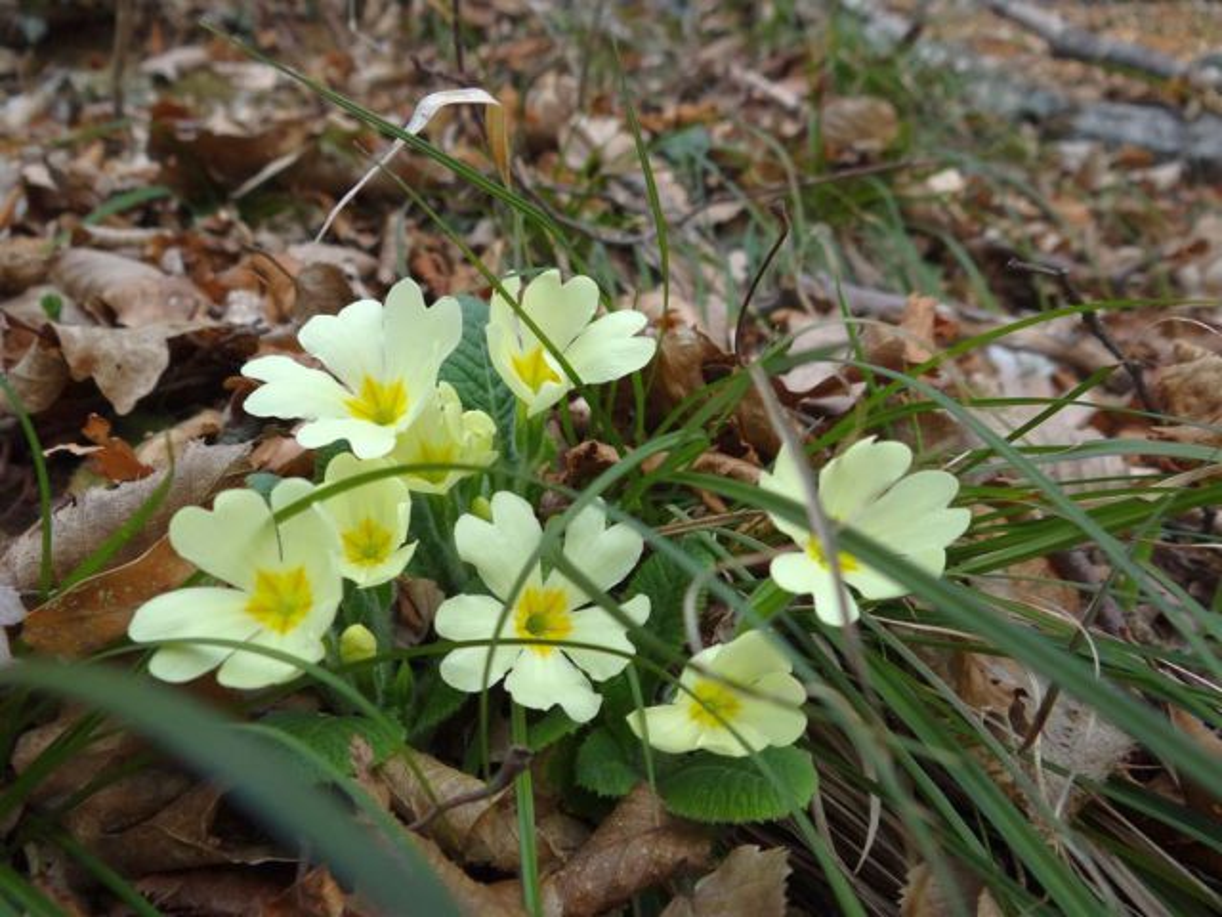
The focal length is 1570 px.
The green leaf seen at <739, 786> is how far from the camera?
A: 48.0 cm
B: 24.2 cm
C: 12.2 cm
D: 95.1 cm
B

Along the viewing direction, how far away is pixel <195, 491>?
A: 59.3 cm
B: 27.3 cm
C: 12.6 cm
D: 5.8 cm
B

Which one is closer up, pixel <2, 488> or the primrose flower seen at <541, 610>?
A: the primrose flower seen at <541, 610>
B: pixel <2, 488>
A

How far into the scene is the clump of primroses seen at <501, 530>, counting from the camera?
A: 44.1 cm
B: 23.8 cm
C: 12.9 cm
B

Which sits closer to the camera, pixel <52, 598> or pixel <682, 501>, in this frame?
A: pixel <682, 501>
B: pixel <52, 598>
B

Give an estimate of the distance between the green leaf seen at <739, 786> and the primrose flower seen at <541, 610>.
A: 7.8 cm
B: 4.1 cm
B

